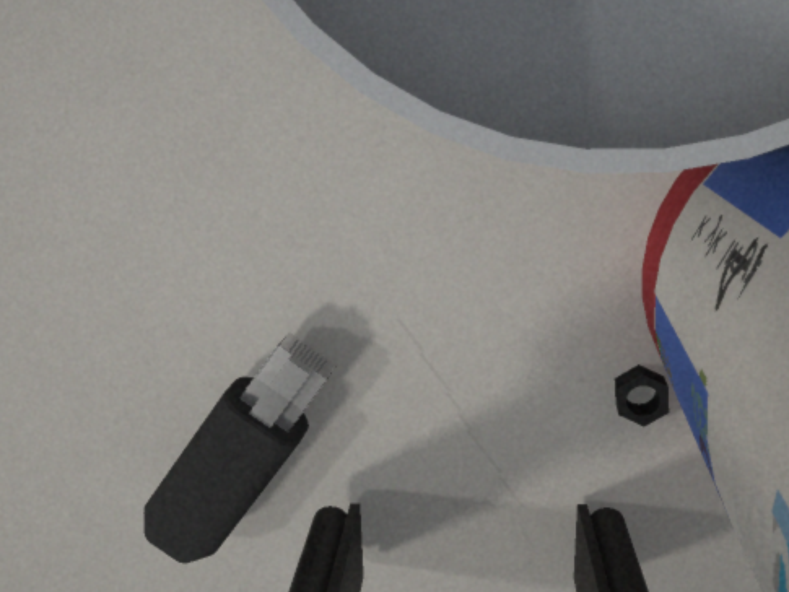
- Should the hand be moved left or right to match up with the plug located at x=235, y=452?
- That's left.
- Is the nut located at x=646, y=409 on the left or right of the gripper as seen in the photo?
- Right, I think.
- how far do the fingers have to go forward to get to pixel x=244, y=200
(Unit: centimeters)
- 0.8 cm more.
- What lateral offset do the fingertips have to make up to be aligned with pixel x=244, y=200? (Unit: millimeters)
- 44 mm to the left, more or less.
